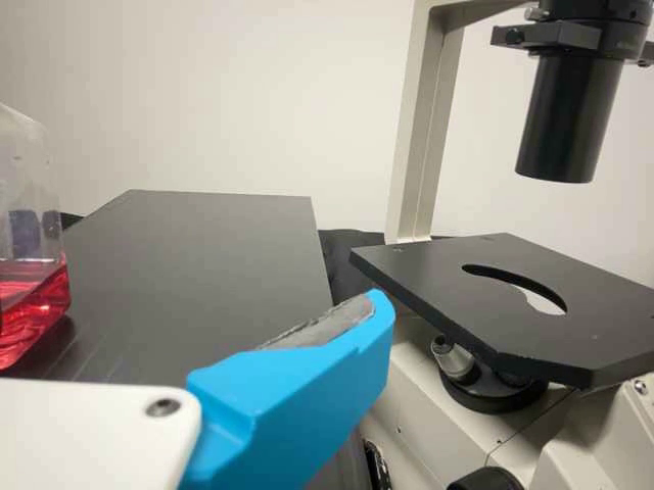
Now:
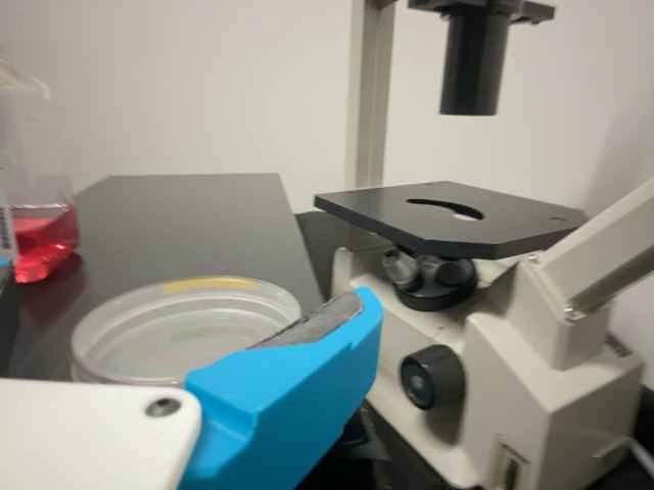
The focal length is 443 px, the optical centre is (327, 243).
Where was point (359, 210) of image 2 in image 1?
[403, 281]
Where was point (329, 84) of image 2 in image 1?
[372, 98]
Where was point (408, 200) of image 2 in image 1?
[464, 267]
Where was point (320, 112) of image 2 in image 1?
[360, 127]
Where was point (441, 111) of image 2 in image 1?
[520, 170]
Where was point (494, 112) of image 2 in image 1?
[590, 179]
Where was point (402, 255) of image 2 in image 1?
[456, 347]
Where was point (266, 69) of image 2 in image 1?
[306, 79]
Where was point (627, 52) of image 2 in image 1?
out of view
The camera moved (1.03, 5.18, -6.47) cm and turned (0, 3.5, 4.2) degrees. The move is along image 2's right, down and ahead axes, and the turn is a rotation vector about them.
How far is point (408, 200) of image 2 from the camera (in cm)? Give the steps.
Match in image 1: (464, 267)
Lens distortion: small
Without the rotation = (464, 267) rotated by (0, -3.5, -4.2) degrees = (436, 258)
Disparity in y = 258 − 200 = 58 px
Pixels from centre = 258 − 243 = 15 px
Depth = (focal length × move down − pixels from centre × move ahead) / disparity = (443 × 5.18 − 15 × (-6.47)) / 58 = (2294.74 − (-97.05)) / 58 = 2391.79 / 58 = 41.2 cm
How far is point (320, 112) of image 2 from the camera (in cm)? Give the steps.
Match in image 1: (360, 127)
Lens distortion: small
Without the rotation = (360, 127) rotated by (0, -3.5, -4.2) degrees = (324, 126)
Disparity in y = 126 − 112 = 14 px
Pixels from centre = 126 − 243 = -117 px
Depth = (focal length × move down − pixels from centre × move ahead) / disparity = (443 × 5.18 − (-117) × (-6.47)) / 14 = (2294.74 − 756.99) / 14 = 1537.75 / 14 = 109.8 cm
